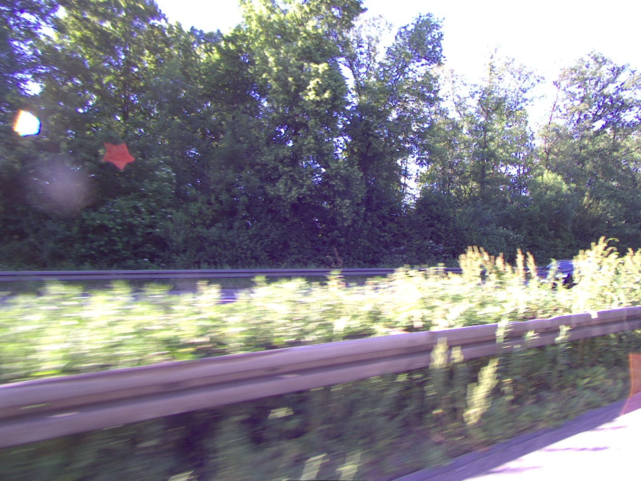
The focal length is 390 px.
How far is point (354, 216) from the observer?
75.4ft

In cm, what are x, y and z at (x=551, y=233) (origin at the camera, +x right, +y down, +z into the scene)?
(2005, -53, 3400)

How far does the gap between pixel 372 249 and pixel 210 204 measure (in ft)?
34.4

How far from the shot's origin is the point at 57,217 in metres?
16.5

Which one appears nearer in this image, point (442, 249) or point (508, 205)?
point (442, 249)

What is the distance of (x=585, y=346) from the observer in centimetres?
501

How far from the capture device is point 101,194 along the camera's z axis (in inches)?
722

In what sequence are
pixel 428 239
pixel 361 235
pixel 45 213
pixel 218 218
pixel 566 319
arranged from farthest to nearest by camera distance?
pixel 428 239, pixel 361 235, pixel 218 218, pixel 45 213, pixel 566 319

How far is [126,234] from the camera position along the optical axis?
17.4m

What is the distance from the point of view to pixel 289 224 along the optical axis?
840 inches

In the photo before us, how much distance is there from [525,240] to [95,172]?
99.1 feet

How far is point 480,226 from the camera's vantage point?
3017cm

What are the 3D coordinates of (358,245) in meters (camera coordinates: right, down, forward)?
(2.28, 0.26, 23.33)

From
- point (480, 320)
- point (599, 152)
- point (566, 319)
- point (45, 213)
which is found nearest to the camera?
point (480, 320)

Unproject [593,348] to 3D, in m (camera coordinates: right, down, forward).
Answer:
(3.51, 1.33, 5.03)

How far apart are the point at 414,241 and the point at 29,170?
2034 cm

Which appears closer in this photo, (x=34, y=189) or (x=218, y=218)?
(x=34, y=189)

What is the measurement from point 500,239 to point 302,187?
1750 centimetres

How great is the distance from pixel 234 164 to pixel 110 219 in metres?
6.63

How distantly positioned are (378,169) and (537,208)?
1542cm

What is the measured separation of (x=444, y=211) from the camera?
93.7 feet

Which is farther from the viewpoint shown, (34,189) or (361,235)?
(361,235)

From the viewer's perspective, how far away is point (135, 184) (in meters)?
17.6
